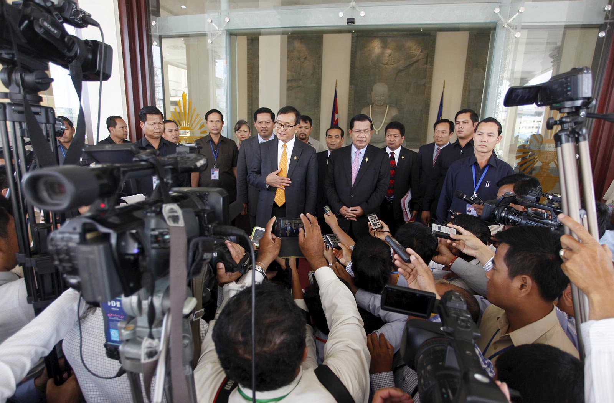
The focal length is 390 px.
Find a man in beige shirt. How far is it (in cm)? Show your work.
Location: (524, 292)
Endpoints: (516, 345), (532, 227)
Size in pixels = sqrt((532 - 516)**2 + (345 - 227)**2) = 119 px
Actual size ~ 38.7 cm
Depth = focal length * actual size / size in pixels = 390 * 38.7 / 119 = 126.8 cm
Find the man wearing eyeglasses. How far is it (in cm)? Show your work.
Location: (357, 179)
Endpoints: (352, 237), (363, 115)
Size in pixels = sqrt((363 - 352)**2 + (237 - 115)**2) = 122 px
Actual size ~ 97.6 cm
Depth = focal length * actual size / size in pixels = 390 * 97.6 / 122 = 312.0 cm
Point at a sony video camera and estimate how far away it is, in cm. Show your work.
Location: (128, 228)
Endpoints: (29, 201), (228, 219)
Size in pixels = sqrt((228 - 29)**2 + (219 - 201)**2) = 200 px
Actual size ~ 37.6 cm
Depth = focal length * actual size / size in pixels = 390 * 37.6 / 200 = 73.3 cm
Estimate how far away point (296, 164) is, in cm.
296.8
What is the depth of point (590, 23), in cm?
382.4
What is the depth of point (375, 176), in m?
3.063
